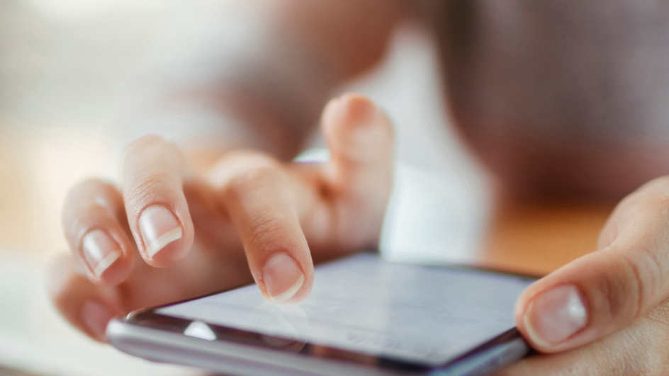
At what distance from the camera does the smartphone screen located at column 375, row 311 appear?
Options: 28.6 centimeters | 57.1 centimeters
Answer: 28.6 centimeters
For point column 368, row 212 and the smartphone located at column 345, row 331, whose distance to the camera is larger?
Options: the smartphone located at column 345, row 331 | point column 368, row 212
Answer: point column 368, row 212
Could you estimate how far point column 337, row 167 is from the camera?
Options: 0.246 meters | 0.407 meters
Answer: 0.407 meters
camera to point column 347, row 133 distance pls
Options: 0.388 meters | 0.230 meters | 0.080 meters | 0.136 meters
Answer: 0.388 meters
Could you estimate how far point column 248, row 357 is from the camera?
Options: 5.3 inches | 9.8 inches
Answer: 9.8 inches
